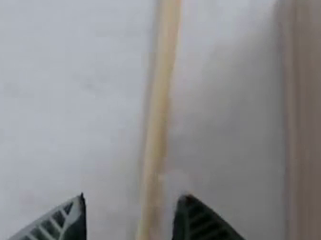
Distance of the point at (300, 11) from the lens?
roughly 0.140 metres
How far back from the lens is the point at (199, 120)?
roughly 0.141 metres
Guess how far the point at (10, 137) is from the lens.
roughly 0.138 metres
